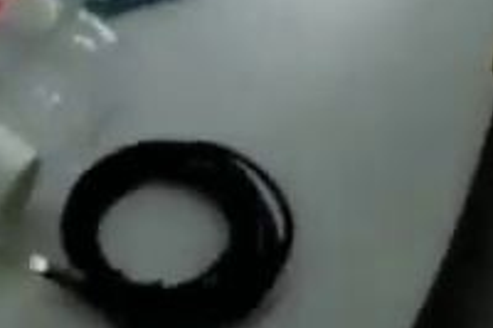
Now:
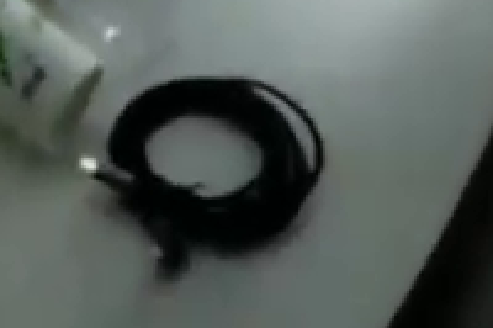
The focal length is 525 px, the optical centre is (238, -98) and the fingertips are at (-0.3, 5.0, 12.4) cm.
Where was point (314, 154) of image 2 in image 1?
[283, 221]
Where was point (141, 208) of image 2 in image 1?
[100, 301]
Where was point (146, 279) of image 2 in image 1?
out of view
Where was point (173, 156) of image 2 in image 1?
[132, 238]
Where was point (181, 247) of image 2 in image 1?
out of view
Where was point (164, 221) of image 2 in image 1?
[124, 314]
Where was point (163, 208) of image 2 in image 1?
[123, 302]
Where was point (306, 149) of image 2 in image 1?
[276, 216]
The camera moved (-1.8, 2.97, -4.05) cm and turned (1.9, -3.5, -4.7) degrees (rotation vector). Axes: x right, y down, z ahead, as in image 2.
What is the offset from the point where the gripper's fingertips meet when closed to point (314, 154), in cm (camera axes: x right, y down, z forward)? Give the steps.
Match in image 1: (283, 221)
Lens distortion: too large to triangulate
Depth: about 24.8 cm
Right of the camera: about 4.0 cm
Down from the camera: about 13.1 cm
Offset = (right, down, depth) - fingertips = (4.0, 13.1, 24.8) - (-0.3, 5.0, 12.4) = (4.3, 8.1, 12.4) cm
Between the fingers? no
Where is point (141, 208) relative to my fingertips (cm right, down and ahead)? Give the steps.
Match in image 1: (100, 301)
Lens distortion: too large to triangulate
Depth: about 20.5 cm
Right of the camera: about -4.4 cm
Down from the camera: about 13.8 cm
Offset = (right, down, depth) - fingertips = (-4.4, 13.8, 20.5) - (-0.3, 5.0, 12.4) = (-4.1, 8.8, 8.1) cm
Between the fingers? no
